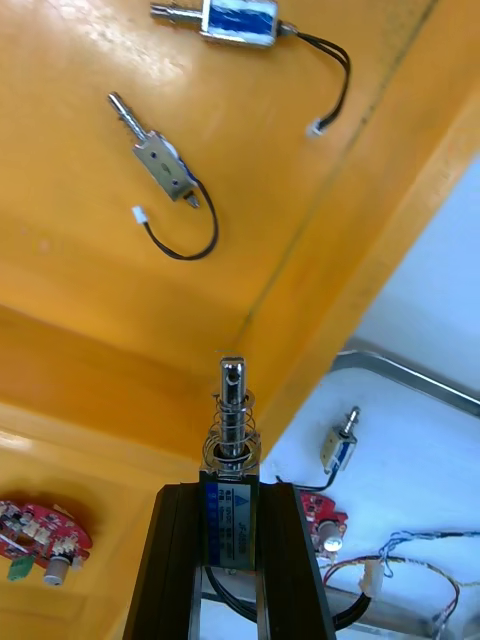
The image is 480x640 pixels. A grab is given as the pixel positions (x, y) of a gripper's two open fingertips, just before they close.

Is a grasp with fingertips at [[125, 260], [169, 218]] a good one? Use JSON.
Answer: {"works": false, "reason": "misses"}

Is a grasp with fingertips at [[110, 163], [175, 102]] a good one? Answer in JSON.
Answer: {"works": true}

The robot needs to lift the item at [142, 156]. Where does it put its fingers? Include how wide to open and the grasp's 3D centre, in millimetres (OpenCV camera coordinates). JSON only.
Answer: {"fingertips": [[122, 169], [182, 118]], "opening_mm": 37, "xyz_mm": [-37, -79, 186]}

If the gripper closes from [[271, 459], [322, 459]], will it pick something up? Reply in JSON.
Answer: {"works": false, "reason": "finger_hits_object"}

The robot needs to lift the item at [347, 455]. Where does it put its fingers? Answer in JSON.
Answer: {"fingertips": [[310, 446], [358, 450]]}

